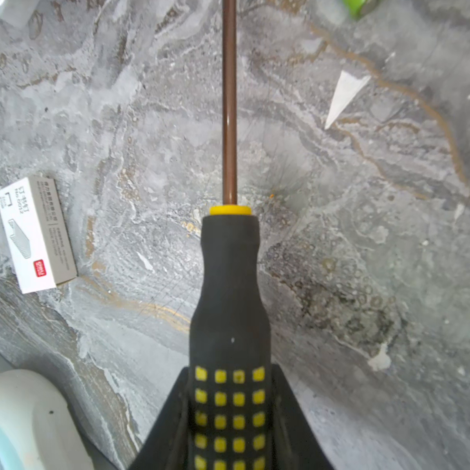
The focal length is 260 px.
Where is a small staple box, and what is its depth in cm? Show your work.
Position in the image: (35, 236)
Edge pixels: (7, 241), (65, 226)
Apparent span = √((65 − 7)² + (241 − 226)²) = 60 px
Actual span ≈ 3.2 cm
Distance = focal length × actual span / apparent span = 260 × 3.2 / 60 = 13.9 cm
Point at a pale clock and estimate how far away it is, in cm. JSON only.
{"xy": [13, 419], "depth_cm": 14.3}
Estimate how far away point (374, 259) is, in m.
0.098
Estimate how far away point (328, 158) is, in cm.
9.9
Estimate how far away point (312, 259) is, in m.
0.106
